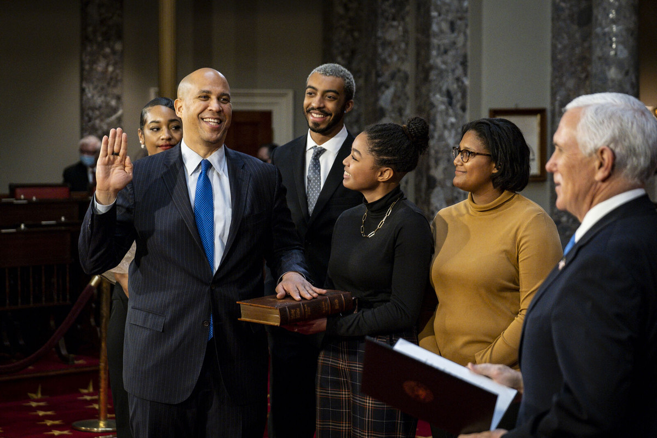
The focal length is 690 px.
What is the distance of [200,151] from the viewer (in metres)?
2.39

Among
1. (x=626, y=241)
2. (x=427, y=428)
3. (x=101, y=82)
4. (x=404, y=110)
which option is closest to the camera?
(x=626, y=241)

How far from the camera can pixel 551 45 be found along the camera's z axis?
662cm

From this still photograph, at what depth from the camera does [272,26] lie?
9969mm

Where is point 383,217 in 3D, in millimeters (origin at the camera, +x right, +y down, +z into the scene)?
(191, -7, 2400)

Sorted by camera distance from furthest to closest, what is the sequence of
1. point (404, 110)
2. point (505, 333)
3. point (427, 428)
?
point (404, 110) → point (427, 428) → point (505, 333)

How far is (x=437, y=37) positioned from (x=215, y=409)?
504cm

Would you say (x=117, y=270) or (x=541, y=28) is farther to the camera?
(x=541, y=28)

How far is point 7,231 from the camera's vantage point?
5.18 m

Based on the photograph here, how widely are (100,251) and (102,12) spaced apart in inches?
324

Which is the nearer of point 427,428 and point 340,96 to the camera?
point 340,96

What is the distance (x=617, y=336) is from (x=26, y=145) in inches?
380

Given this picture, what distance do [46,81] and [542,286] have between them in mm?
9446

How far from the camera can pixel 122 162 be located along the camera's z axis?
2.13 metres

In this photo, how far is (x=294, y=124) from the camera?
10141 mm

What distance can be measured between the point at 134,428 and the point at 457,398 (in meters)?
1.18

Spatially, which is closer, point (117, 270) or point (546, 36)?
point (117, 270)

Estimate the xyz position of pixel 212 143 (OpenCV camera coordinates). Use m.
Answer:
(-0.40, -0.26, 2.37)

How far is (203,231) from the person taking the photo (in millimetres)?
2254

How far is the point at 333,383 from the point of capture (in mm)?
2393

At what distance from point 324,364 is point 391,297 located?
36 centimetres

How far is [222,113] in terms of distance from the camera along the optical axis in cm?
239

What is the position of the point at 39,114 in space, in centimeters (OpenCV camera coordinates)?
(-400, -145, 957)
